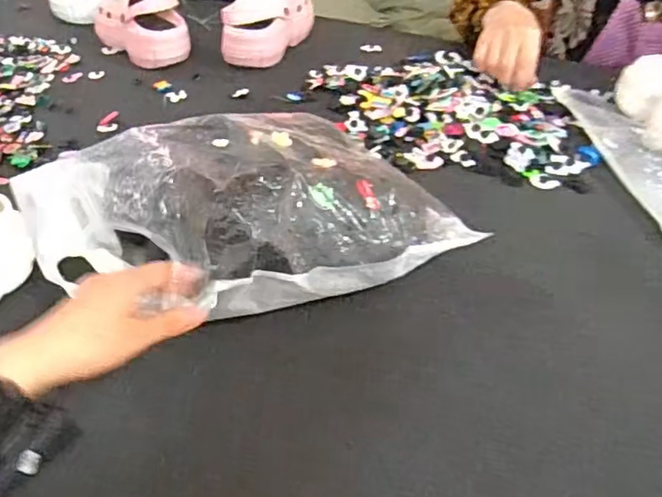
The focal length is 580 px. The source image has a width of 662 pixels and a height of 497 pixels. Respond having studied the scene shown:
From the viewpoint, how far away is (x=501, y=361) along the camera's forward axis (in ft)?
1.877

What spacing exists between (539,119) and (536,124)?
0.47 inches

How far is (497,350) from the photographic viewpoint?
57.4cm

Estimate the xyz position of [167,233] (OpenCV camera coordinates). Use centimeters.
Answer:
(-13.2, -1.2, 45.2)

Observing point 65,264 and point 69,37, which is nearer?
point 65,264

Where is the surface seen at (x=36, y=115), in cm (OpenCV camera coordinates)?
(-43.0, -19.3, 76.9)

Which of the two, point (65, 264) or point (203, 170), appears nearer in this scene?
point (203, 170)

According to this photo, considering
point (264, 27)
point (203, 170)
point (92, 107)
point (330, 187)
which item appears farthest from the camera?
point (264, 27)

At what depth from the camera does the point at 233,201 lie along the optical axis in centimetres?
47.2

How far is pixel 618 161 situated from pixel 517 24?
9.50 inches

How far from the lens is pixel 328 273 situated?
53.0 cm

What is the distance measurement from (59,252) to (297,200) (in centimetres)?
26.1

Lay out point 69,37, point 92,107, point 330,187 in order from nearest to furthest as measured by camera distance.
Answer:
1. point 330,187
2. point 92,107
3. point 69,37

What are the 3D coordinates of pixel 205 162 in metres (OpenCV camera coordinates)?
(-0.111, -0.076, 0.495)

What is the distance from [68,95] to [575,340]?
0.731m

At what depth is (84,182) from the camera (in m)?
0.555

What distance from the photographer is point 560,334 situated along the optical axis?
567 millimetres

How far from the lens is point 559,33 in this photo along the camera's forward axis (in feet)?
3.666

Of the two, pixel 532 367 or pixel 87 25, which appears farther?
pixel 87 25

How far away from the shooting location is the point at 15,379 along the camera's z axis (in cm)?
32.7

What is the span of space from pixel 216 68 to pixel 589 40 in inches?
25.09

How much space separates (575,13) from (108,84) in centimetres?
81.3

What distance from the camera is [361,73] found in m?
0.902
